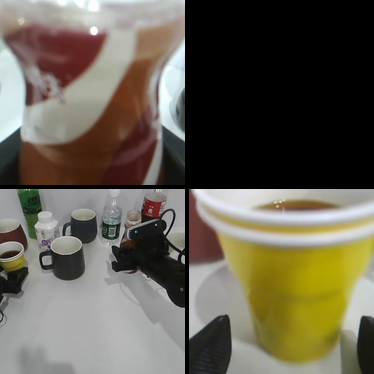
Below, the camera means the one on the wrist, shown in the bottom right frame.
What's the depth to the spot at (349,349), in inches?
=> About 5.1 inches.
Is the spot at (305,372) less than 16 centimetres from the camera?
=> Yes.
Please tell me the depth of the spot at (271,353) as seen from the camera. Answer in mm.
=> About 132 millimetres.
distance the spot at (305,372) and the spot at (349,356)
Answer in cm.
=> About 2.4 centimetres.
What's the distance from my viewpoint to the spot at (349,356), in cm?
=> About 12.6 centimetres.
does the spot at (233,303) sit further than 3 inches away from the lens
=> Yes.
